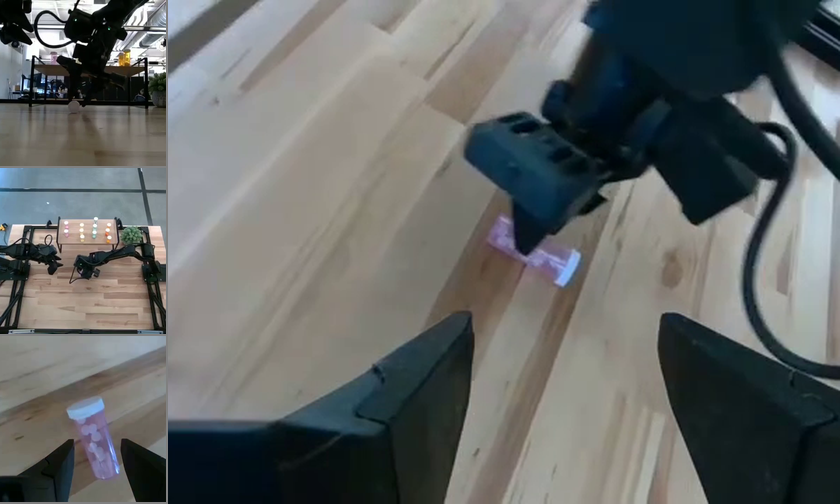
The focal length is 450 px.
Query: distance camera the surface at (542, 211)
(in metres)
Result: 0.185 m
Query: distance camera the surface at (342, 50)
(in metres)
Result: 0.354 m
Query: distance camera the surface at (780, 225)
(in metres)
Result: 0.410 m
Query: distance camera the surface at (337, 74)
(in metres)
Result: 0.344 m
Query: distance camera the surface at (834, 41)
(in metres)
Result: 0.541 m
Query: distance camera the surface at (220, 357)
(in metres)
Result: 0.253 m
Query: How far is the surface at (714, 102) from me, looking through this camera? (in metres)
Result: 0.204 m
